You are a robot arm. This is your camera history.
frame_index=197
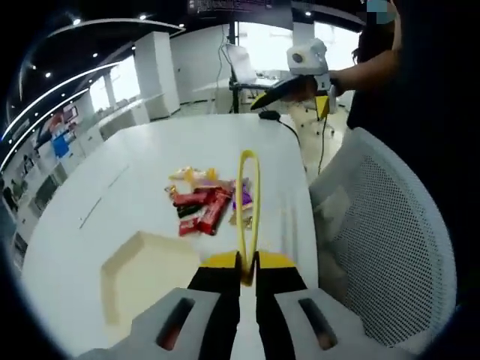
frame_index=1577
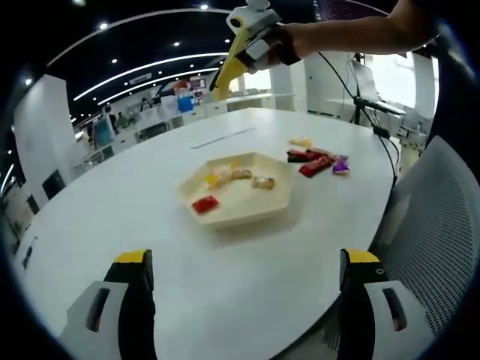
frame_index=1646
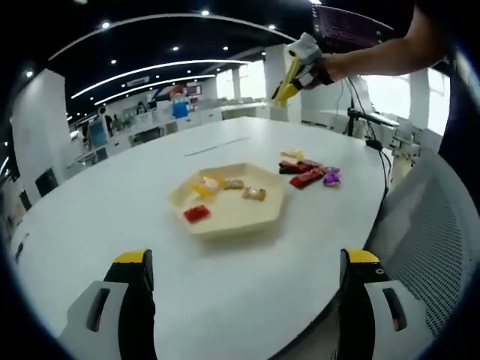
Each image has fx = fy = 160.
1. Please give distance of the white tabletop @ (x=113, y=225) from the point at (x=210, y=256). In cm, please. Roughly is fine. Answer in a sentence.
They're about 24 cm apart.
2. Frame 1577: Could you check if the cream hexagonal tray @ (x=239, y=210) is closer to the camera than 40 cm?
Yes
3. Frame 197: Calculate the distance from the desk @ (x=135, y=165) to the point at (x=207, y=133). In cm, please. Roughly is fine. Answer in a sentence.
That's roughly 30 cm.
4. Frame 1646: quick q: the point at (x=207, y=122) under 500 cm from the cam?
Yes
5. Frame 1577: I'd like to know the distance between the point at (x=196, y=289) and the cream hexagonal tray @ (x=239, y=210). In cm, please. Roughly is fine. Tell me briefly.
~14 cm
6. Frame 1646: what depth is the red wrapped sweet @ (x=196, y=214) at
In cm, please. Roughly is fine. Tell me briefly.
Somewhere near 25 cm.
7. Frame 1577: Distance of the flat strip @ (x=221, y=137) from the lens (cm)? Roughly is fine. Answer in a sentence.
It's roughly 62 cm from the lens.
